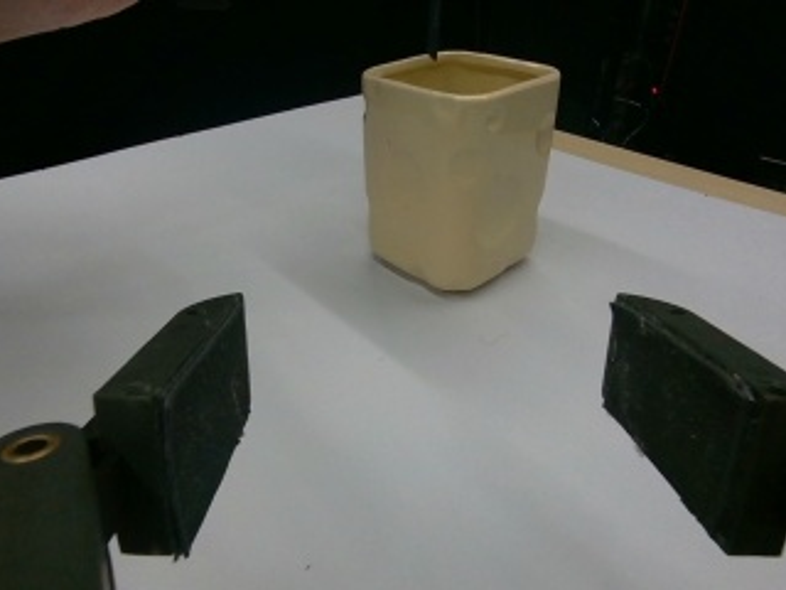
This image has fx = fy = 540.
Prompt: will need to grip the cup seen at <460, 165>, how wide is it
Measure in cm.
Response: 9.8

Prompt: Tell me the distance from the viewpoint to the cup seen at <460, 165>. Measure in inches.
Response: 9.7

